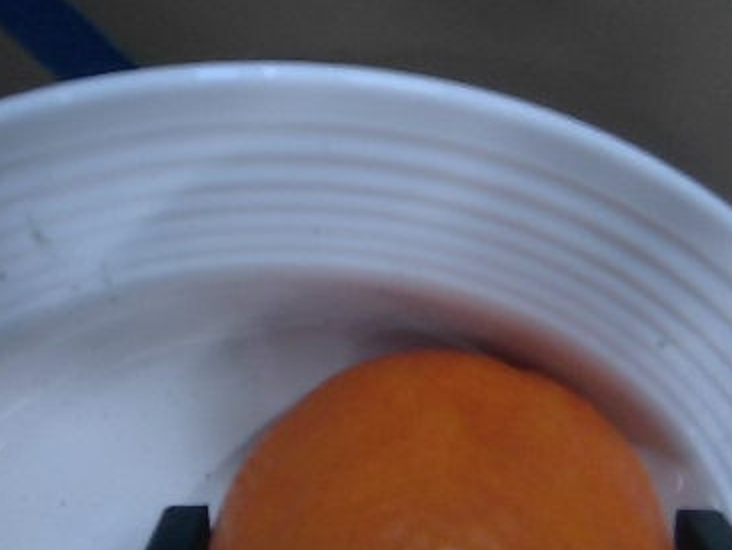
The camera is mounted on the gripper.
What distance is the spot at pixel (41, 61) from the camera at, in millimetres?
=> about 144 mm
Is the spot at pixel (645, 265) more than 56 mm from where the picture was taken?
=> yes
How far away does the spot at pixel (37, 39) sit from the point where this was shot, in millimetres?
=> about 143 mm
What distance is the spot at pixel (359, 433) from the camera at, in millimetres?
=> about 128 mm
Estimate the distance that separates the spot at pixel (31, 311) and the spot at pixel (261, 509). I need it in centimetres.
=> about 4.5 cm
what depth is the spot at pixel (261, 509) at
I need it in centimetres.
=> about 12.7 cm
